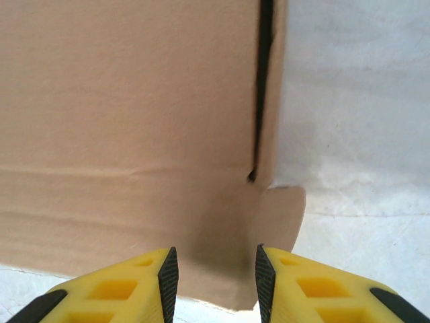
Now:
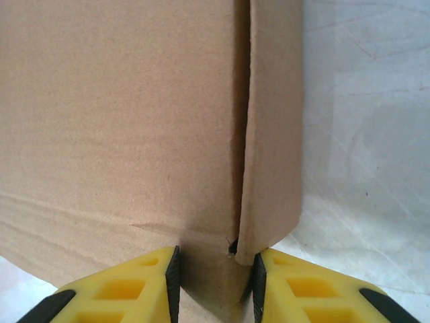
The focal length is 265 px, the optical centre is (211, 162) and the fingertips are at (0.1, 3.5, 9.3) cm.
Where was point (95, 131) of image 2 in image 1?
[91, 79]
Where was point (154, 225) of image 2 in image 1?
[162, 171]
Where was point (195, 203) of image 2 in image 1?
[213, 143]
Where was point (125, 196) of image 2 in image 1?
[127, 144]
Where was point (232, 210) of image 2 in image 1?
[251, 144]
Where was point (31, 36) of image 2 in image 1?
out of view
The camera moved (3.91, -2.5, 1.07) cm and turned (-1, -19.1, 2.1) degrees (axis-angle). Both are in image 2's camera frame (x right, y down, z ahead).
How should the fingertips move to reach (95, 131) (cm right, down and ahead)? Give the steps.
Match in image 1: (91, 79)
Lens distortion: small
Corrected for the turn = (91, 79) rotated by (1, 19.1, -2.1) degrees = (184, 84)
Shift in x = 184 - 95 = 89 px
Pixels from centre = 184 - 211 = -27 px
Depth = (focal length * move right - pixels from centre * move ahead) / shift = (265 * 3.91 - (-27) * 1.07) / 89 = (1036.15 - (-28.89)) / 89 = 1065.04 / 89 = 12.0 cm
Right of the camera = (x - centre x) * depth / focal length = (95 - 211) * 12.0 / 265 = -5.3 cm
Down from the camera = (y - centre y) * depth / focal length = (131 - 162) * 12.0 / 265 = -1.4 cm
Offset = (right, down, depth) - fingertips = (-5.3, -1.4, 12.0) - (0.1, 3.5, 9.3) = (-5.4, -4.9, 2.7) cm
If I closed now, would that point be between the fingertips? no
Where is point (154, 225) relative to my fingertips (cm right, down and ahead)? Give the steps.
Match in image 1: (162, 171)
Lens distortion: small
Corrected for the turn = (162, 171) rotated by (1, 19.1, -2.1) degrees = (251, 166)
Shift in x = 251 - 154 = 97 px
Pixels from centre = 251 - 211 = 40 px
Depth = (focal length * move right - pixels from centre * move ahead) / shift = (265 * 3.91 - 40 * 1.07) / 97 = (1036.15 - 42.8) / 97 = 993.35 / 97 = 10.2 cm
Right of the camera = (x - centre x) * depth / focal length = (154 - 211) * 10.2 / 265 = -2.2 cm
Down from the camera = (y - centre y) * depth / focal length = (225 - 162) * 10.2 / 265 = 2.4 cm
Offset = (right, down, depth) - fingertips = (-2.2, 2.4, 10.2) - (0.1, 3.5, 9.3) = (-2.3, -1.1, 0.9) cm
If I closed now, would that point be between the fingertips? maybe
